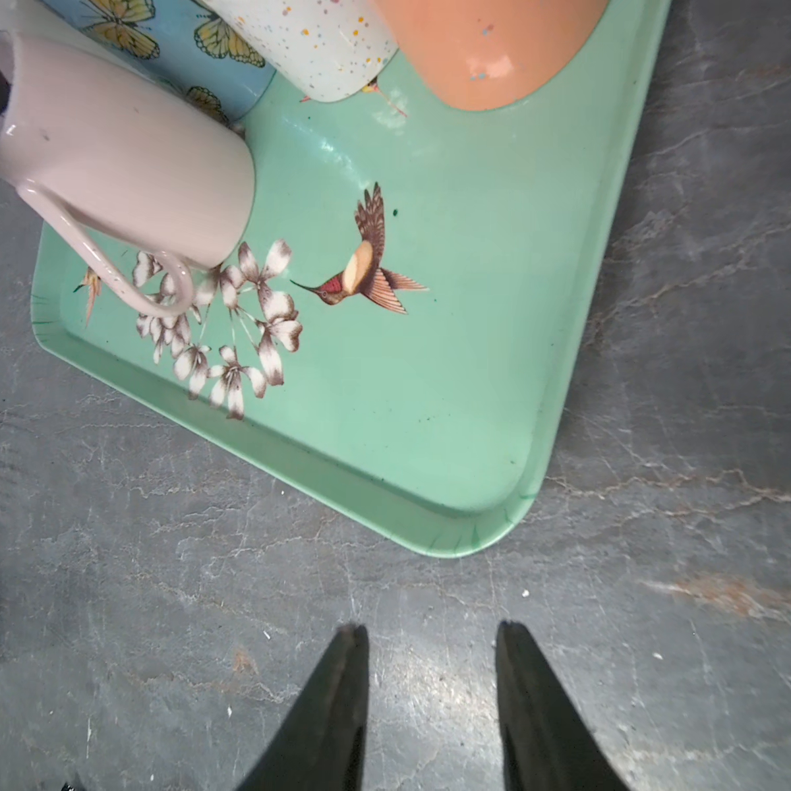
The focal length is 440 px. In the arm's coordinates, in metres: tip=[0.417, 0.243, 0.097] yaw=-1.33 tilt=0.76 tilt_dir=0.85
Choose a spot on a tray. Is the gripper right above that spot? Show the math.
Tray: at (428, 410)
Where the gripper would land: (541, 565)
Gap right in the picture ≈ -0.047 m
Gap up in the picture ≈ 0.057 m
Picture right, in the arm's axes = (cos(yaw), sin(yaw)) = (cos(-1.33), sin(-1.33)) = (0.238, -0.971)
Picture up, in the arm's axes = (-sin(yaw), cos(yaw)) = (0.971, 0.238)
Move = gap right * picture right + gap up * picture up = -0.047 * (0.238, -0.971) + 0.057 * (0.971, 0.238) = (0.044, 0.059) m
Target = tip + move = (0.417, 0.243) + (0.044, 0.059) = (0.461, 0.302) m
Length of the move = sqrt(0.044^2 + 0.059^2) = 0.074 m
Lined up (within 0.02 m)? 0.074 >= 0.02, so no
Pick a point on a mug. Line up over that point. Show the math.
Mug: at (127, 157)
Where the gripper would land: (541, 565)
Gap right in the picture ≈ -0.173 m
Gap up in the picture ≈ 0.169 m
Picture right, in the arm's axes = (cos(yaw), sin(yaw)) = (cos(-1.33), sin(-1.33)) = (0.238, -0.971)
Picture up, in the arm's axes = (-sin(yaw), cos(yaw)) = (0.971, 0.238)
Move = gap right * picture right + gap up * picture up = -0.173 * (0.238, -0.971) + 0.169 * (0.971, 0.238) = (0.123, 0.208) m
Target = tip + move = (0.417, 0.243) + (0.123, 0.208) = (0.540, 0.451) m
Length of the move = sqrt(0.123^2 + 0.208^2) = 0.242 m
Lined up to begin with (within 0.02 m)? 0.242 >= 0.02, so no
